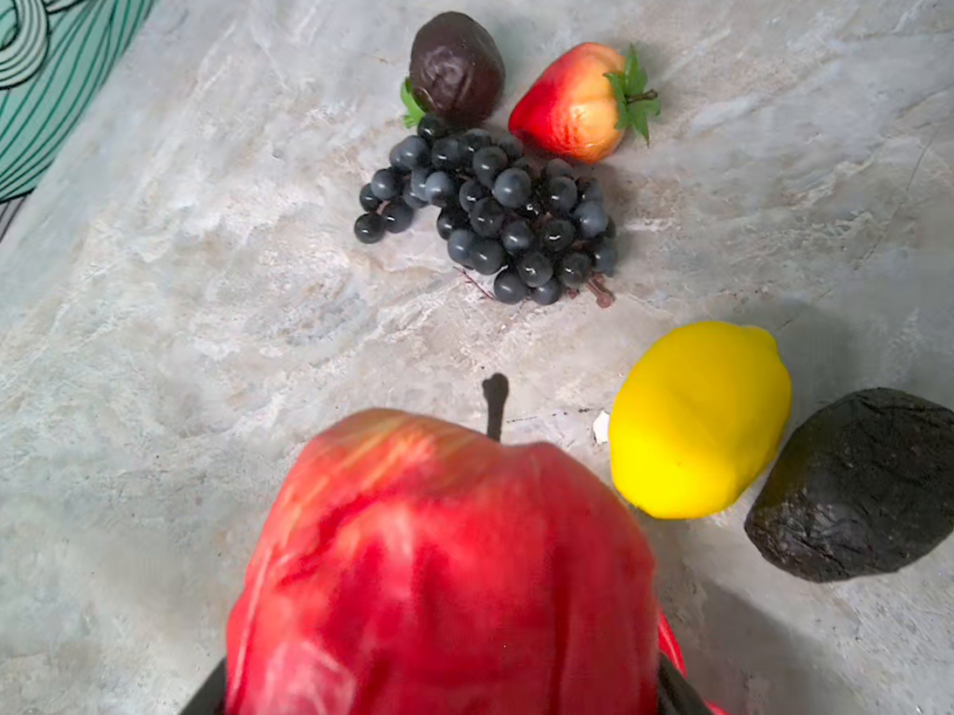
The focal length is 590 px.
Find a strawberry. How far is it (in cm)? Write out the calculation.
Position in the image: (588, 99)
Edges: (557, 59), (605, 156)
Apparent size = √((605 − 557)² + (156 − 59)²) = 108 px
Actual size ≈ 5.6 cm
Depth = focal length × actual size ÷ apparent size = 590 × 5.6 ÷ 108 = 30.6 cm
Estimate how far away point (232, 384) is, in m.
0.390
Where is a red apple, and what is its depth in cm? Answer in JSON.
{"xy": [443, 626], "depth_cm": 6.7}
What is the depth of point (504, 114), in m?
0.385
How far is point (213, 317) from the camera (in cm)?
41.5
